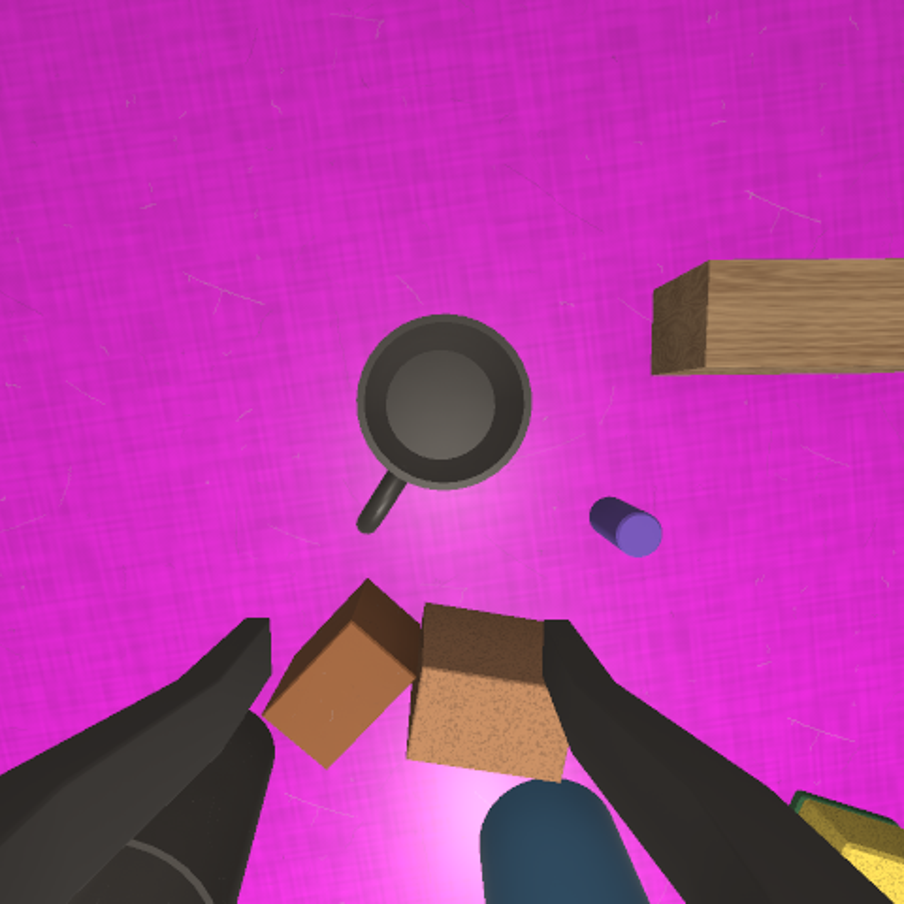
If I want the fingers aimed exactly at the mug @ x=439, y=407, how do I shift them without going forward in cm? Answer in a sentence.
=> The offset is 0.9 cm right and 6.9 cm up.
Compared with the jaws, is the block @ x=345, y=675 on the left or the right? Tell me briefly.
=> Left, as far as I can tell.
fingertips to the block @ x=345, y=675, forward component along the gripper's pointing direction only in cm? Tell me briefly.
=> 8.1 cm along the approach axis.
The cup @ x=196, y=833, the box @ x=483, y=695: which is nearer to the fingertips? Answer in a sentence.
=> Pretty sure it's the box.
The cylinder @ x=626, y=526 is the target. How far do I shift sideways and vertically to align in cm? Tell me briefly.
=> 10.1 cm right and 1.1 cm up.
